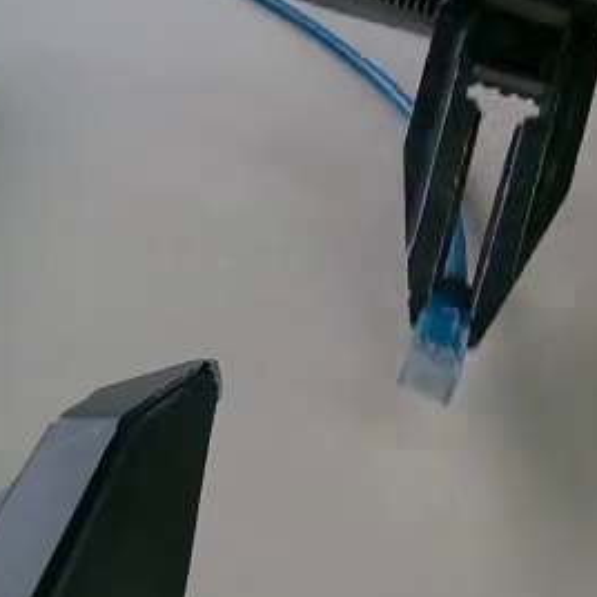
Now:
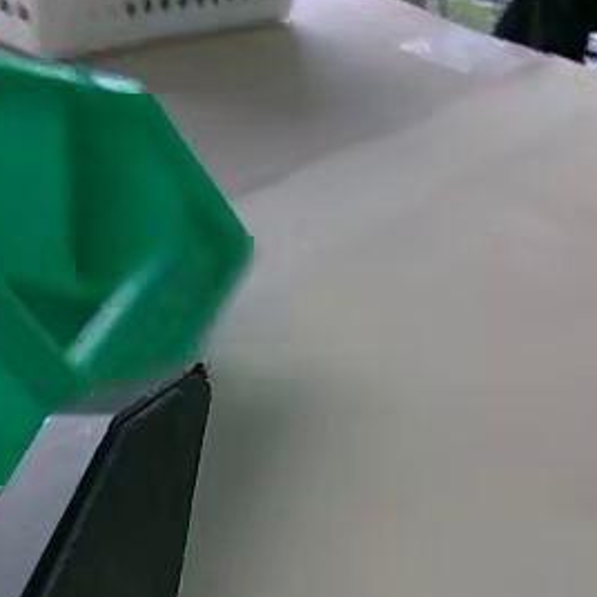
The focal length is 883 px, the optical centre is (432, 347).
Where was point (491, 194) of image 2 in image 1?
out of view
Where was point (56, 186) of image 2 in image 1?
out of view
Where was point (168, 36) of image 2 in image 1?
out of view
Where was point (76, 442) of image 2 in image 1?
on the gripper
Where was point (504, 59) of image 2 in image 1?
out of view
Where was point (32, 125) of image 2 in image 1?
out of view
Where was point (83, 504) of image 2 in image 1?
on the gripper
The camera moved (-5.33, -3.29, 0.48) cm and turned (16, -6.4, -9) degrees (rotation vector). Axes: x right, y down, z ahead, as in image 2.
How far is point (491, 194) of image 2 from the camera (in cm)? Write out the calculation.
In image 1: out of view, so can't triangulate
Depth by eye ≈ 43.5 cm
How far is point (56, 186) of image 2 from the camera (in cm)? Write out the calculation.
In image 1: out of view, so can't triangulate
Depth by eye ≈ 27.0 cm
